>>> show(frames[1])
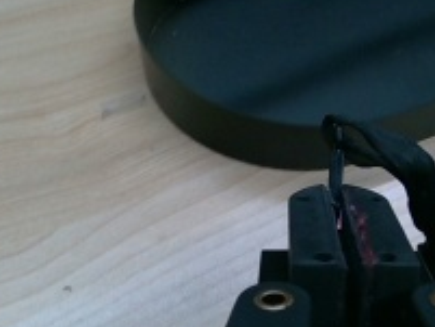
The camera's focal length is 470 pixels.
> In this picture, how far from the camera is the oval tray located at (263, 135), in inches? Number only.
7.6
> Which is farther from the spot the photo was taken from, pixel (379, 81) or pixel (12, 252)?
pixel (379, 81)
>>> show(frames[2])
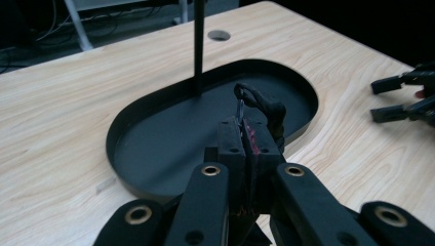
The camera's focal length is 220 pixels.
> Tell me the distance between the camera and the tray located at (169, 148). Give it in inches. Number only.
10.9
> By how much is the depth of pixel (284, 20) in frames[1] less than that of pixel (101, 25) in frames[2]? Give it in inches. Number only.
57.6
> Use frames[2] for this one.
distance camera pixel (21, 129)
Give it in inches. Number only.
11.1
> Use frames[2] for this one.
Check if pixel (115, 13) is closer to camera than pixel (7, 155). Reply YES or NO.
NO.
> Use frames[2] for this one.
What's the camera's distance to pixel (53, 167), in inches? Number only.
9.9
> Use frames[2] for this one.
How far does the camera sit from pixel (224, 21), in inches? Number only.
20.4
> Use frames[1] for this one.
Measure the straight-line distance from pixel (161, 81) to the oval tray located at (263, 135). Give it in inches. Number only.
2.1
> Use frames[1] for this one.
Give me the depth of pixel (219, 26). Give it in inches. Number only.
10.5
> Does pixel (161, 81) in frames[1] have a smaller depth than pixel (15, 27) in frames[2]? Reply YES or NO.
YES.
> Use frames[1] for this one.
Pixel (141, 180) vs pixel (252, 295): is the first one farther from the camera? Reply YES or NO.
YES.
